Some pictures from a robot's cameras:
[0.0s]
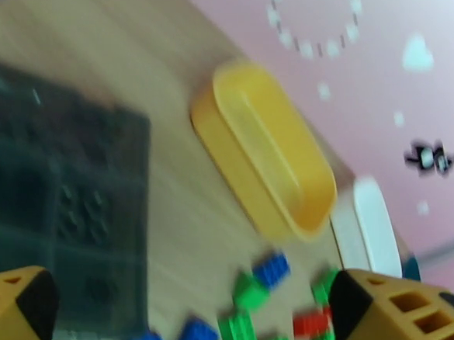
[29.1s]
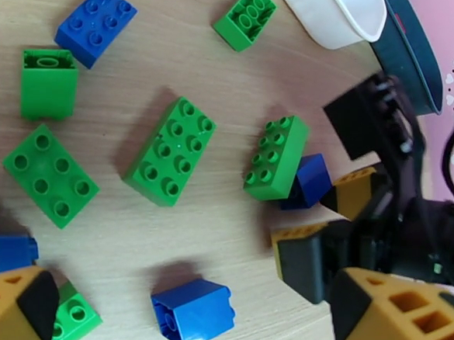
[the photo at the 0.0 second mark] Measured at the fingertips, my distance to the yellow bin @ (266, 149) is 42 cm.
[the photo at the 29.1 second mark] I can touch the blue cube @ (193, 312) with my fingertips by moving 0 cm to the left, 9 cm down and 4 cm forward.
